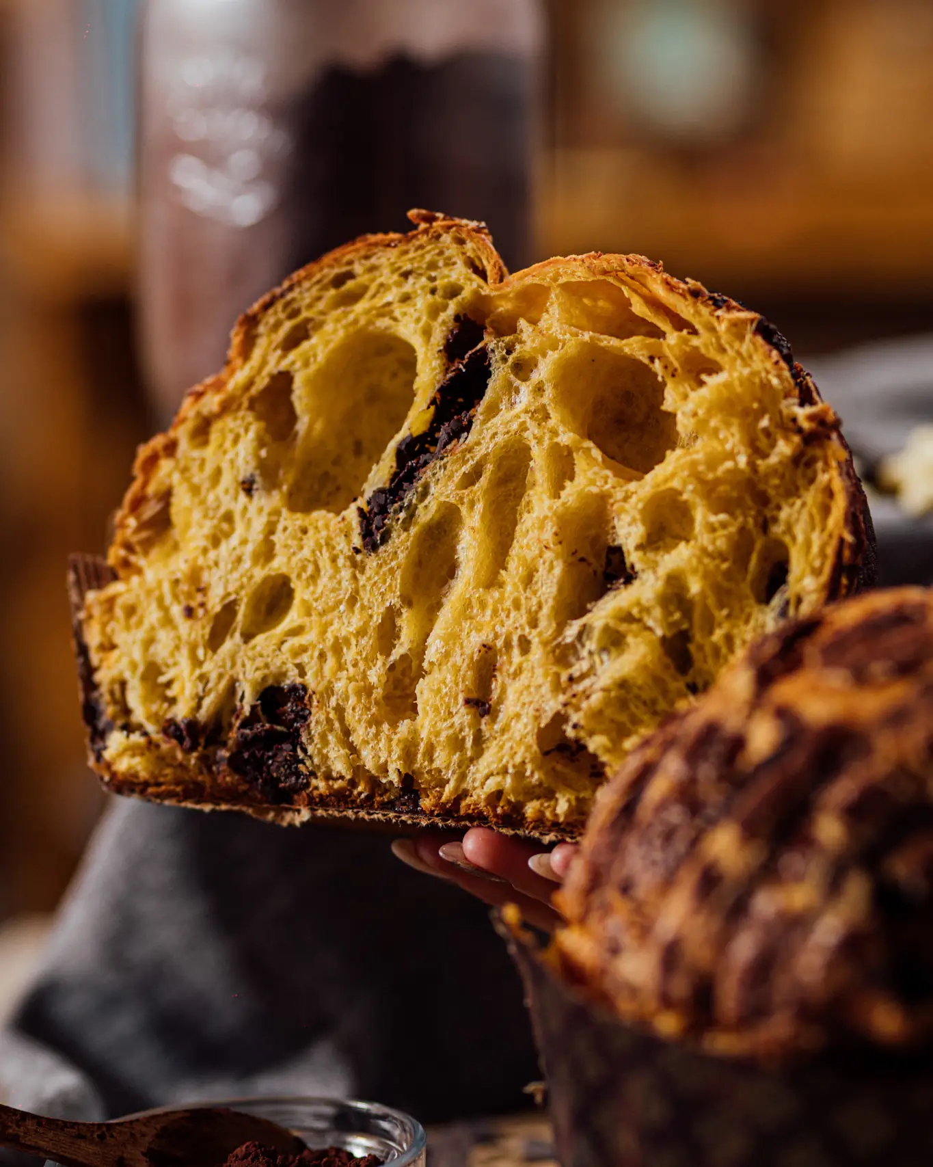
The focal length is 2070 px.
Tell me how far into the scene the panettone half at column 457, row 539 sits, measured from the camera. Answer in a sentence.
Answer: The panettone half at column 457, row 539 sits 44.9 centimetres from the camera.
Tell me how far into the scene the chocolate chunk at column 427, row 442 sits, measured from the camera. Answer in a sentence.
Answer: The chocolate chunk at column 427, row 442 sits 45.1 centimetres from the camera.
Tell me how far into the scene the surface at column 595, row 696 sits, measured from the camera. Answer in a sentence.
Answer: The surface at column 595, row 696 sits 41.5 centimetres from the camera.
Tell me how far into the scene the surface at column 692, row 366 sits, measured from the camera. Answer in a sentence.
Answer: The surface at column 692, row 366 sits 41.7 centimetres from the camera.
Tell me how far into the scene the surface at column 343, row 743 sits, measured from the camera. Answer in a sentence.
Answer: The surface at column 343, row 743 sits 45.4 centimetres from the camera.
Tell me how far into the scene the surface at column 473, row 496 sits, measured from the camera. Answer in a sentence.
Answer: The surface at column 473, row 496 sits 44.2 centimetres from the camera.
